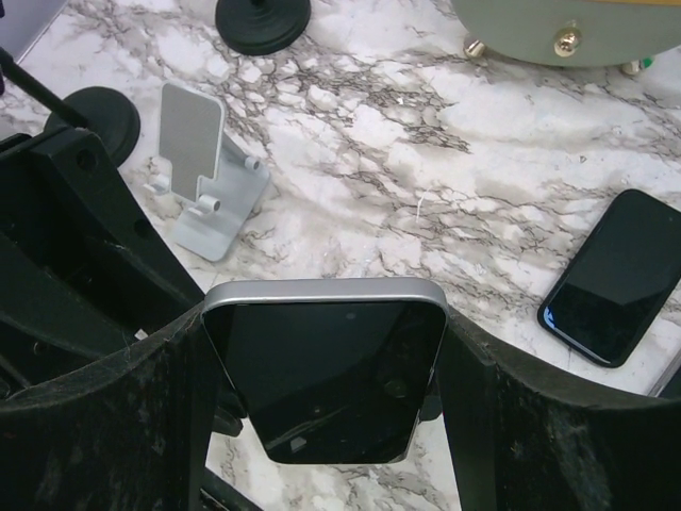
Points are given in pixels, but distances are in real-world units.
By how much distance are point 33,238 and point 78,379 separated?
0.100 meters

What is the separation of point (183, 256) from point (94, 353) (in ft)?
0.968

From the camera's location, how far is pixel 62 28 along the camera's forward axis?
1.732ft

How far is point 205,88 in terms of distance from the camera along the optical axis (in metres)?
0.471

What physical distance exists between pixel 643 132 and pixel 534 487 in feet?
1.431

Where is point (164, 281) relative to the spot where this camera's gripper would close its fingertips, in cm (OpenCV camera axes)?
(-6.6, -1.0, 1.8)

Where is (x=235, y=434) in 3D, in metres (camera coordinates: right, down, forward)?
(-0.043, 0.070, 0.164)

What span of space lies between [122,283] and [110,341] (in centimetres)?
4.0

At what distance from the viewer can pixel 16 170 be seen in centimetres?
14.3

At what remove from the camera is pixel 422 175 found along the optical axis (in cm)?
40.9

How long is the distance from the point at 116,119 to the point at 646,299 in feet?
1.803

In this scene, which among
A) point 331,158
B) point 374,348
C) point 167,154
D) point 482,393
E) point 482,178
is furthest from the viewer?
point 331,158

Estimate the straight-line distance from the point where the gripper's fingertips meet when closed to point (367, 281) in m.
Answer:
0.040

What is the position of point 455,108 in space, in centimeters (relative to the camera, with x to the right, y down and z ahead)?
(11.4, -15.3, 42.2)

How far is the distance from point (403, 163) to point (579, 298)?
20.0 cm

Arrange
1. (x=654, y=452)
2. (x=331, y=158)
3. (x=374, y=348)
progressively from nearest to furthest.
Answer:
(x=654, y=452), (x=374, y=348), (x=331, y=158)

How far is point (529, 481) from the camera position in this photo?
0.069m

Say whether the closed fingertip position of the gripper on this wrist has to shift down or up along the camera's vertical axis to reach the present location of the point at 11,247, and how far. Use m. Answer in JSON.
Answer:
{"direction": "up", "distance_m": 0.023}

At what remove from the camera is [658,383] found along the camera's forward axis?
0.332m

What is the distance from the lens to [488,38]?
1.271ft

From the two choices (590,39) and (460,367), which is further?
(590,39)

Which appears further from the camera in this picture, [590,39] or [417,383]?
[590,39]

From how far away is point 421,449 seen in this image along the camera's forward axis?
1.139 ft

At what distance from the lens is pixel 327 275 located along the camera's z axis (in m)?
0.396

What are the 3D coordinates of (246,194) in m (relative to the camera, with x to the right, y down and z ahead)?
(-0.098, -0.065, 0.420)

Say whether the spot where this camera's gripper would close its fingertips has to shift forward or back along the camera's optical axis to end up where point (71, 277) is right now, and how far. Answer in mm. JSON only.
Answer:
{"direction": "forward", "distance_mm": 19}

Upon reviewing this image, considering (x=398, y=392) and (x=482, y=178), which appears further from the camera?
(x=482, y=178)
